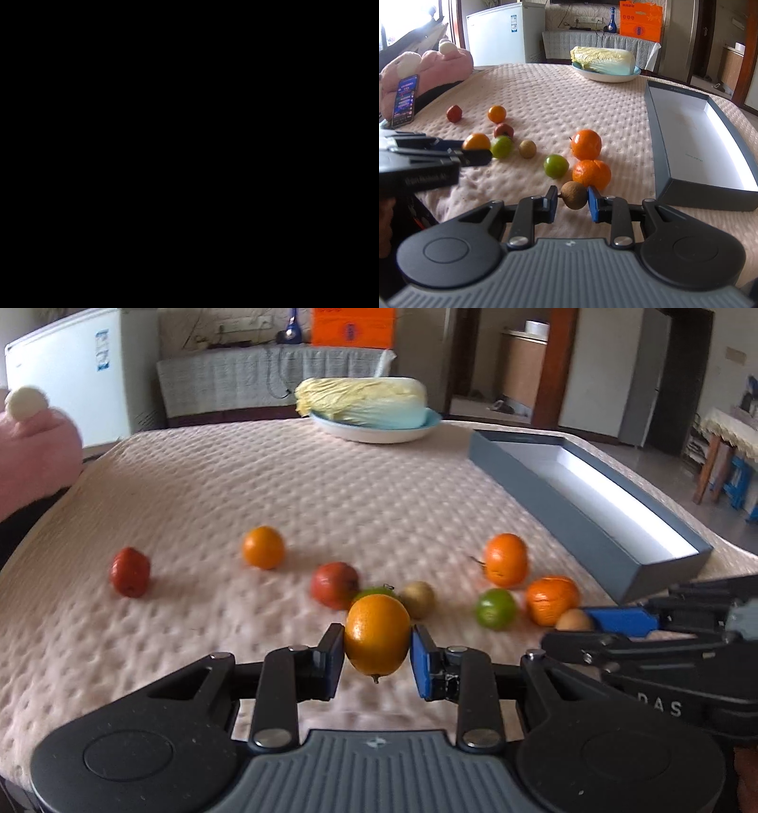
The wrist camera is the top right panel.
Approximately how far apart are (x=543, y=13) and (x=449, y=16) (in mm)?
1249

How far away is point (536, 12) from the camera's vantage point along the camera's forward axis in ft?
4.904

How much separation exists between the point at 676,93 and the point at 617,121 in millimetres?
195

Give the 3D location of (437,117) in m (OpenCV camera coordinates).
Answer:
(-0.303, -0.081, 0.324)

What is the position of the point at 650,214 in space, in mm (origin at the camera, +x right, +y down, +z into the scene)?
(38, 29, 74)

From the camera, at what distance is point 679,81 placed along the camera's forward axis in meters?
1.727

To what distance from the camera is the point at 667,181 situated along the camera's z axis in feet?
0.487

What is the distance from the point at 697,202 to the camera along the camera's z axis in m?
0.153

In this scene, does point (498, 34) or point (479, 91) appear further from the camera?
point (498, 34)

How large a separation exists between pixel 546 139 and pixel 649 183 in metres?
0.155

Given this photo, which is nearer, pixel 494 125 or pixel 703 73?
pixel 494 125

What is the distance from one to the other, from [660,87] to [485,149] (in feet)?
1.245

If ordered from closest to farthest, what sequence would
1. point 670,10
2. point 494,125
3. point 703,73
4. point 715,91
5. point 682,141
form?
point 682,141
point 494,125
point 670,10
point 715,91
point 703,73

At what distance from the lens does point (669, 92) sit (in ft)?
1.149

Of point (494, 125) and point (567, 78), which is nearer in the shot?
point (494, 125)

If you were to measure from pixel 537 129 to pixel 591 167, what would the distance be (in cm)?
13.6

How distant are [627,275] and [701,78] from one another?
3.497m

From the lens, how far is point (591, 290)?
1.44 inches

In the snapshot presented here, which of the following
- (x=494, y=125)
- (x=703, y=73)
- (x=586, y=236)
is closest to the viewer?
(x=586, y=236)

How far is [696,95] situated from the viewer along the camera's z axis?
12.94 inches

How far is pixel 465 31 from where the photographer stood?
1.573 metres

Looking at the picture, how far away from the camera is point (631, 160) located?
0.225 meters

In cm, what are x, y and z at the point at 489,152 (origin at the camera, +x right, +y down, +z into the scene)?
(-8.6, -0.1, 18.2)
